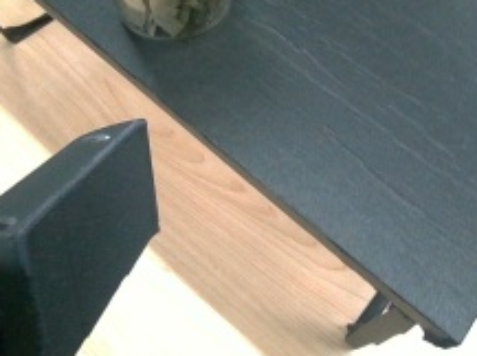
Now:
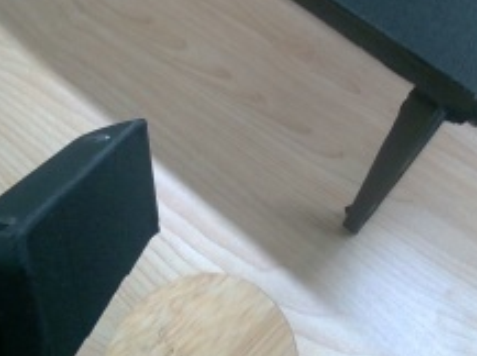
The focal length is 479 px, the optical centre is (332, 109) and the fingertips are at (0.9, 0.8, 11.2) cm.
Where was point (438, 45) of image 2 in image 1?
[411, 279]
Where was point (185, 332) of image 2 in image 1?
out of view
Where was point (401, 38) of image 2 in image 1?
[377, 270]
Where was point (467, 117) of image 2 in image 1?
[438, 342]
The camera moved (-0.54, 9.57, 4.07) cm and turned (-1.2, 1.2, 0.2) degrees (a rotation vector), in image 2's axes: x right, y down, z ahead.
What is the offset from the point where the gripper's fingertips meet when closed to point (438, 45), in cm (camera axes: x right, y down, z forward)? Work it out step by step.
In image 1: (411, 279)
Lens distortion: small
With the camera's turn undone = (411, 279) rotated by (1.2, -1.2, -0.2) degrees = (401, 267)
Parallax in y = 267 - 45 = 222 px
Pixels from centre = 267 - 109 = 158 px
Depth = (focal length · move down - pixels from centre · move ahead) / parallax = (479 · 9.57 - 158 · 4.07) / 222 = (4584.03 - 643.06) / 222 = 3940.97 / 222 = 17.8 cm
Right of the camera = (x - centre x) · depth / focal length = (438 - 332) · 17.8 / 479 = 3.9 cm
Down from the camera = (y - centre y) · depth / focal length = (45 - 109) · 17.8 / 479 = -2.4 cm
From the fingertips = (right, down, depth) - fingertips = (3.9, -2.4, 17.8) - (0.9, 0.8, 11.2) = (3.0, -3.2, 6.6) cm
Between the fingers? no
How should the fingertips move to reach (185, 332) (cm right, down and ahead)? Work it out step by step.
In image 1: out of view, so can't triangulate
Depth ≈ 17.2 cm
Right of the camera = (x - centre x) · depth / focal length = (185 - 332) · 17.2 / 479 = -5.3 cm
Down from the camera = (y - centre y) · depth / focal length = (332 - 109) · 17.2 / 479 = 8.0 cm
From the fingertips = (right, down, depth) - fingertips = (-5.3, 8.0, 17.2) - (0.9, 0.8, 11.2) = (-6.2, 7.2, 6.0) cm
Between the fingers? no
